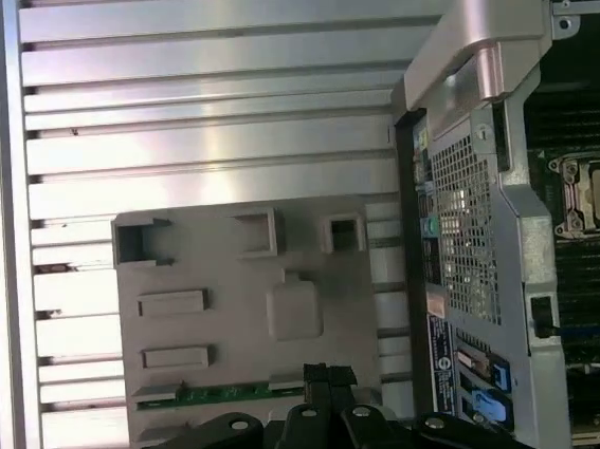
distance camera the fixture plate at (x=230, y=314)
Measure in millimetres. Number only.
356

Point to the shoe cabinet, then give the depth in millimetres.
Not in frame.

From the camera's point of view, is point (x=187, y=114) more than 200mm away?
Yes.

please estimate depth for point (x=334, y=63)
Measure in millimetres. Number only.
373

